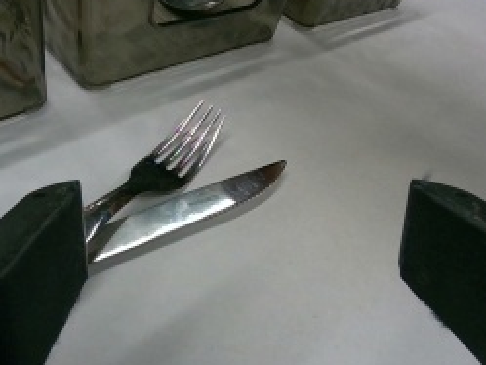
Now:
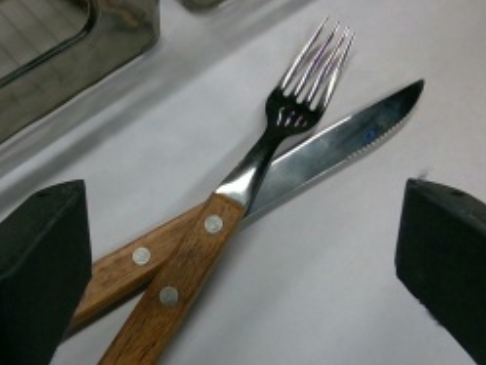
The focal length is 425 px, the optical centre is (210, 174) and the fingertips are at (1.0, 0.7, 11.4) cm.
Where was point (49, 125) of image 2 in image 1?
out of view
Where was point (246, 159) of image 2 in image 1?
[95, 211]
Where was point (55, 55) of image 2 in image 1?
out of view
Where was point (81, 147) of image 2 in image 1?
out of view
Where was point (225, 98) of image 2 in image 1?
[97, 159]
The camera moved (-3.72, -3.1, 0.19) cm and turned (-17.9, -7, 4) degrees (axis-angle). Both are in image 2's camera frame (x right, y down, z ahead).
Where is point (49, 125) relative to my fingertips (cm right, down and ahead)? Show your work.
In image 1: out of view, so can't triangulate
Depth by eye ≈ 17.4 cm
Right of the camera = (x - centre x) * depth / focal length = (49 - 210) * 17.4 / 425 = -6.6 cm
Down from the camera = (y - centre y) * depth / focal length = (125 - 174) * 17.4 / 425 = -2.0 cm
Offset = (right, down, depth) - fingertips = (-6.6, -2.0, 17.4) - (1.0, 0.7, 11.4) = (-7.6, -2.7, 6.0) cm
Between the fingers? no
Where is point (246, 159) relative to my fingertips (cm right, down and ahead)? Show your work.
In image 1: (95, 211)
Lens distortion: small
With the camera's turn undone = (95, 211) rotated by (17.9, 7, -4) degrees = (146, 83)
Shift in x = 146 - 246 = -100 px
Pixels from centre = 146 - 210 = -64 px
Depth = (focal length * move right - pixels from centre * move ahead) / shift = (425 * (-3.72) - (-64) * 0.19) / (-100) = (-1581 - (-12.16)) / (-100) = -1568.84 / (-100) = 15.7 cm
Right of the camera = (x - centre x) * depth / focal length = (246 - 210) * 15.7 / 425 = 1.3 cm
Down from the camera = (y - centre y) * depth / focal length = (159 - 174) * 15.7 / 425 = -0.6 cm
Offset = (right, down, depth) - fingertips = (1.3, -0.6, 15.7) - (1.0, 0.7, 11.4) = (0.3, -1.3, 4.3) cm
Between the fingers? no
